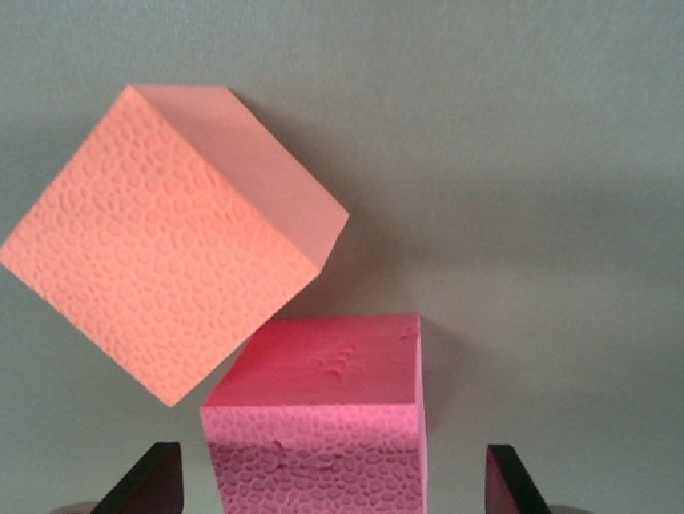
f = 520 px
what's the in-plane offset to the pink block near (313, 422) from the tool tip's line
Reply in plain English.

Correction is 0.003 m to the left and 0.028 m up.

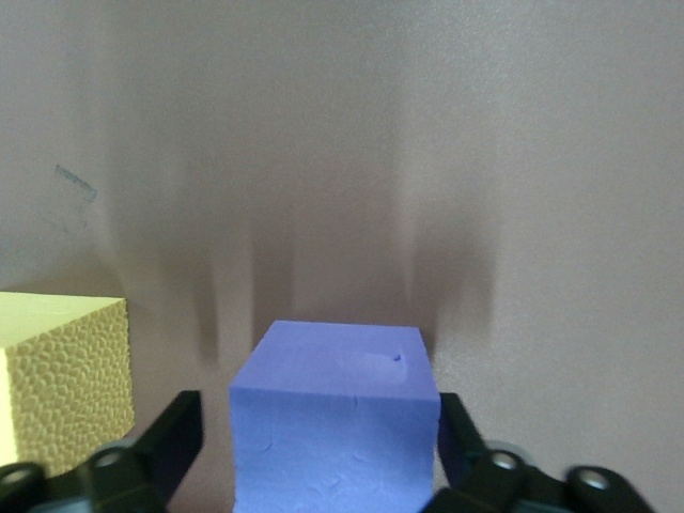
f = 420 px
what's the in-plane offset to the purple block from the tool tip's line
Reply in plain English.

Correction is 0.008 m to the right and 0.029 m up.

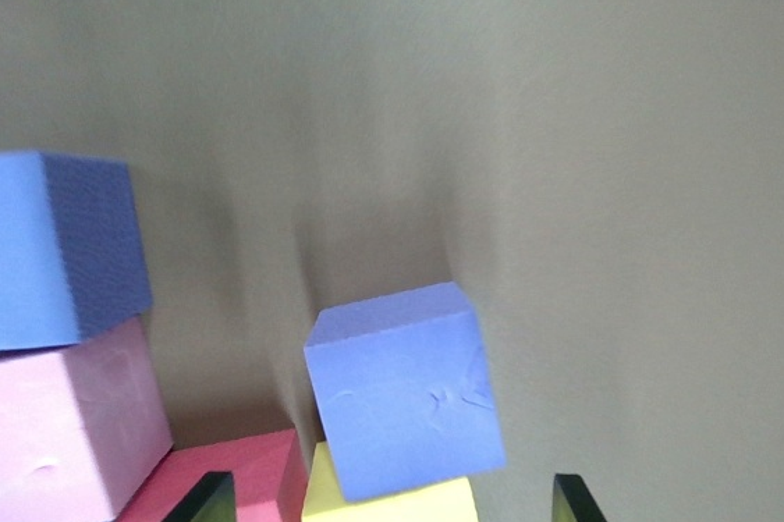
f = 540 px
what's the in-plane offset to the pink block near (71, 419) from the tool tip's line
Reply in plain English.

Correction is 0.108 m to the left and 0.021 m up.

